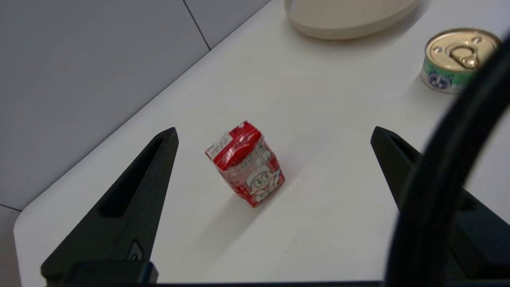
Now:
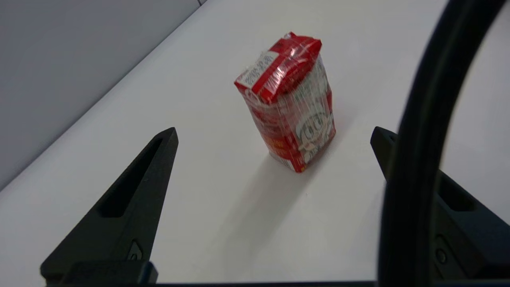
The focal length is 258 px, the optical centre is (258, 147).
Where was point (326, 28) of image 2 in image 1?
[297, 89]
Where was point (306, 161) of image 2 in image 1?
[258, 200]
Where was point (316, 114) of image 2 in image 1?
[263, 172]
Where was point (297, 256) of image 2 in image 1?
[241, 266]
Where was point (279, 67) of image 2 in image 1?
[230, 149]
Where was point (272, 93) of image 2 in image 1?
[224, 165]
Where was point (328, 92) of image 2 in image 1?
[272, 158]
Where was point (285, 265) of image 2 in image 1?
[233, 271]
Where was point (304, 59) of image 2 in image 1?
[248, 144]
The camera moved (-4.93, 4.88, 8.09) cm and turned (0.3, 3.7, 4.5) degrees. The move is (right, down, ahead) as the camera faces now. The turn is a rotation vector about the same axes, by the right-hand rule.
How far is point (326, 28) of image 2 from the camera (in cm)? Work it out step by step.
Match in image 1: (297, 89)
Lens distortion: small
With the camera's turn undone = (297, 89) rotated by (-0.3, -3.7, -4.5) degrees = (276, 89)
Shift in y = 89 - 28 = 61 px
Pixels from centre = 89 - 147 = -58 px
Depth = (focal length · move down - pixels from centre · move ahead) / shift = (258 · 4.88 - (-58) · 8.09) / 61 = (1259.04 - (-469.22)) / 61 = 1728.26 / 61 = 28.3 cm
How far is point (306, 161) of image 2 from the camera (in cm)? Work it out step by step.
Match in image 1: (258, 200)
Lens distortion: small
With the camera's turn undone = (258, 200) rotated by (-0.3, -3.7, -4.5) degrees = (246, 202)
Shift in x = 246 - 306 = -60 px
Pixels from centre = 246 - 258 = -12 px
Depth = (focal length · move right - pixels from centre · move ahead) / shift = (258 · (-4.93) - (-12) · 8.09) / (-60) = (-1271.94 - (-97.08)) / (-60) = -1174.86 / (-60) = 19.6 cm
